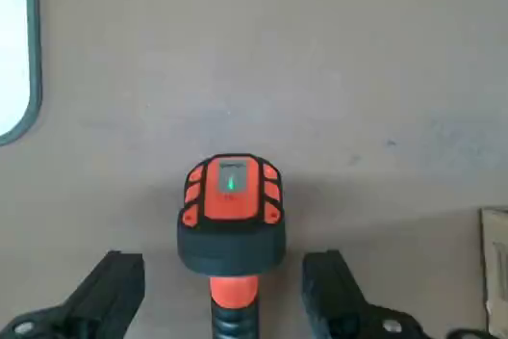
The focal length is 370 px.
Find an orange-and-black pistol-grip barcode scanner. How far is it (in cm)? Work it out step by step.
Pixel: (232, 215)
Opposite edges: (184, 261), (279, 261)
Span in pixels = 279 - 184 = 95 px
True span: about 5.6 cm
Depth = focal length * true span / span in pixels = 370 * 5.6 / 95 = 21.8 cm
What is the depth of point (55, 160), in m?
0.307
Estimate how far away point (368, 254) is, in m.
0.306
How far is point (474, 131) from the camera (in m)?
0.308
